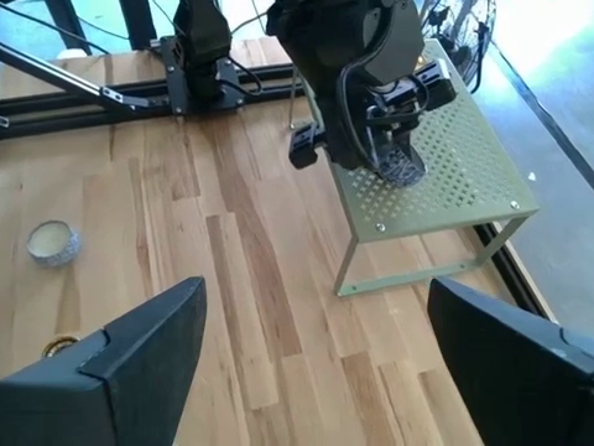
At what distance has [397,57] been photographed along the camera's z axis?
321mm

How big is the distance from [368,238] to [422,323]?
19.1cm

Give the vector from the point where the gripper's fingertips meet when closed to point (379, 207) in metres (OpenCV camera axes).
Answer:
(0.087, -0.037, 0.356)

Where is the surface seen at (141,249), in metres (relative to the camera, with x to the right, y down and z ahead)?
(-0.226, 0.039, 0.578)

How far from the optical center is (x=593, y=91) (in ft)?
7.38

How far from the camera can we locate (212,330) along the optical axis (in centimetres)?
52.7

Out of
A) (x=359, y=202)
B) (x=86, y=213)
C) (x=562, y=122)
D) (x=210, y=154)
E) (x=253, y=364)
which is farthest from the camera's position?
(x=562, y=122)

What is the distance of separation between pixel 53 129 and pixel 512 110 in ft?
7.11

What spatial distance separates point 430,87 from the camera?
1.259ft

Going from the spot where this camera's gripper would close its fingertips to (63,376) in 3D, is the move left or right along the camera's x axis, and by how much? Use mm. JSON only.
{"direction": "left", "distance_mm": 41}

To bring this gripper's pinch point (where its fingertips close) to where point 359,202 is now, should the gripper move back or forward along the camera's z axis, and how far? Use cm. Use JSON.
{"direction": "forward", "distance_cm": 35.7}

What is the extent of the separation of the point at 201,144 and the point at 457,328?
64.7cm

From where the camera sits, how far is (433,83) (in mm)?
382

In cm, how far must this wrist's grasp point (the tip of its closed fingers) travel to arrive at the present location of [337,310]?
46.1

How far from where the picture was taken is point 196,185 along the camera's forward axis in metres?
0.64

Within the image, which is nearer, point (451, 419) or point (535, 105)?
point (451, 419)

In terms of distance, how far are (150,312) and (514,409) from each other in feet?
0.24

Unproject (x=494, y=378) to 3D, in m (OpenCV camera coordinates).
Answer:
(0.039, 0.031, 0.080)

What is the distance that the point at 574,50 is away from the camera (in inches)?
96.09

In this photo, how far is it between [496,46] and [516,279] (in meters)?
2.33

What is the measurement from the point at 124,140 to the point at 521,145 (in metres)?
1.94

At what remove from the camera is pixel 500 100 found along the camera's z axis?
7.091 ft

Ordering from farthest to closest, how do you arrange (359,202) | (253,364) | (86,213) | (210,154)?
(210,154)
(86,213)
(253,364)
(359,202)

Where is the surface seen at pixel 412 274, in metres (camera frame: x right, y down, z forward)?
(0.170, 0.075, 0.593)

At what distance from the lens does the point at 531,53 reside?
240.2 cm

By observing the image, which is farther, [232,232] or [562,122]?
[562,122]

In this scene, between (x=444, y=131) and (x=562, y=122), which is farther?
(x=562, y=122)
